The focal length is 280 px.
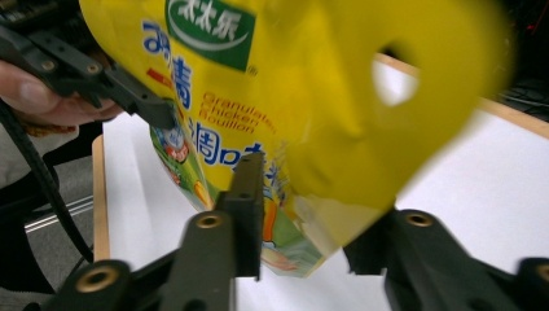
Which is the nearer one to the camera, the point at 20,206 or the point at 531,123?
the point at 20,206

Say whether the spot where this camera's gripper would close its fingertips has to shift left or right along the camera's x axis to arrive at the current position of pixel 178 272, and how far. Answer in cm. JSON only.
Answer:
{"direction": "left", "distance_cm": 2.7}

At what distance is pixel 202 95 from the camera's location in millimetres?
125

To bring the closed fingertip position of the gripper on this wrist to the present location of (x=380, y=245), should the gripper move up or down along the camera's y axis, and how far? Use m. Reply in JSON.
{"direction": "down", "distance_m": 0.018}

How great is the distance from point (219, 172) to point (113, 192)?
24.8 cm

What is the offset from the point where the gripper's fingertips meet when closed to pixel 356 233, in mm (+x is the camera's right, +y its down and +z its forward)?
(14, 15, -34)

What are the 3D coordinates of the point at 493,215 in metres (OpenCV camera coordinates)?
(0.215, 0.059, 0.273)

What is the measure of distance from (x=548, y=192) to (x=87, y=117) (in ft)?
1.441

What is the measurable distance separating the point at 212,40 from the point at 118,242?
0.252m

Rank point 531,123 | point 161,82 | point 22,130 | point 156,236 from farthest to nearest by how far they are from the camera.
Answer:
1. point 531,123
2. point 156,236
3. point 22,130
4. point 161,82

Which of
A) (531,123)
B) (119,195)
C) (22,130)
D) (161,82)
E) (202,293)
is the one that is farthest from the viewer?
(531,123)

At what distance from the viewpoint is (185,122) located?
14.2 cm

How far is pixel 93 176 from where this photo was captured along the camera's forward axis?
14.10 inches

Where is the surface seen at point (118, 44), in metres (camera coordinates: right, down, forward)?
(-0.074, -0.053, 0.134)

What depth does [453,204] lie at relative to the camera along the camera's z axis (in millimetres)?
287

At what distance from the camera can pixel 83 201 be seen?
1.309 meters

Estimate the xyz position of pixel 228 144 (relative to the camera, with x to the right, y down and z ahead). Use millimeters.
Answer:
(-22, -5, 139)

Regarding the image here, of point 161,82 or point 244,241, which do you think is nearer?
point 244,241

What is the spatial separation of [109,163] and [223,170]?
29.7 centimetres

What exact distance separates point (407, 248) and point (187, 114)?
0.110 metres

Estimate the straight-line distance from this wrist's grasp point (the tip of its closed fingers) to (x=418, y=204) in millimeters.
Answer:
230

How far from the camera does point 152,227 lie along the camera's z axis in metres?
0.291

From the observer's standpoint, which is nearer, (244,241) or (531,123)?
(244,241)

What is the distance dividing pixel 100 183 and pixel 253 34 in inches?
13.00

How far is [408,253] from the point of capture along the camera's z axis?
0.201 ft

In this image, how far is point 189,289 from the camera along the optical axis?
0.163ft

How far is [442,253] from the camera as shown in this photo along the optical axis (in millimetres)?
58
